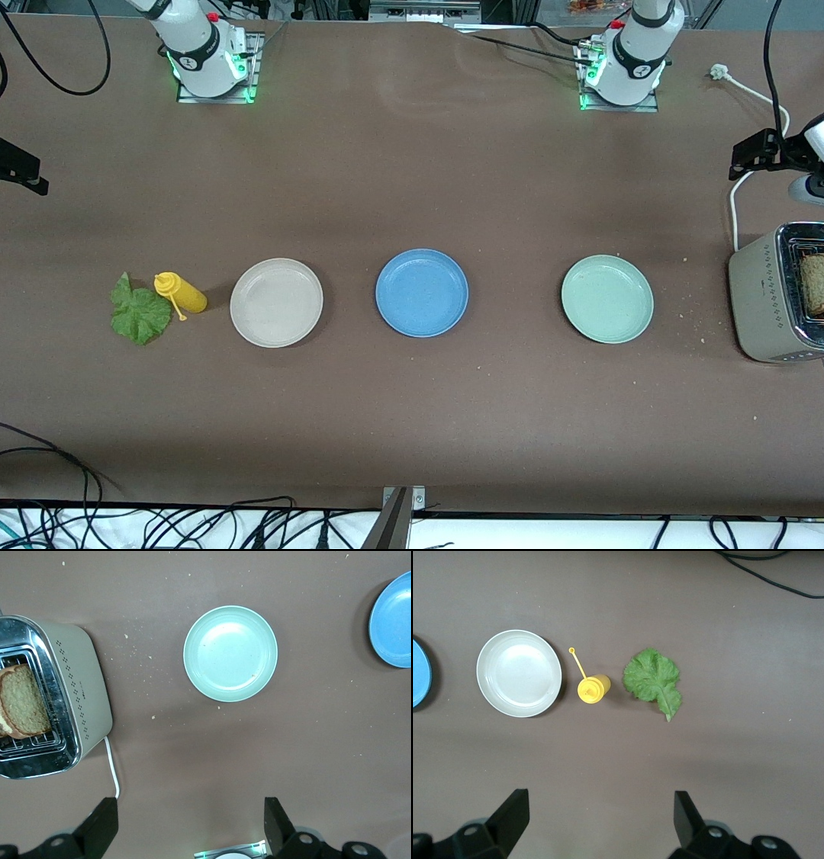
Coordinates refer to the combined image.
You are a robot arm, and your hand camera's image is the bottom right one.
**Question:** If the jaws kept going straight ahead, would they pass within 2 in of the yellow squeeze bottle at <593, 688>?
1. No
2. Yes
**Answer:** 1

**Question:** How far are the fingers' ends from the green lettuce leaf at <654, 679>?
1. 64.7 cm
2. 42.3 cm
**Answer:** 2

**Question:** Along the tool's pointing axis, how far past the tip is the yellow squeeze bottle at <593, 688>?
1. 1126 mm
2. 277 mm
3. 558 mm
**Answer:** 2

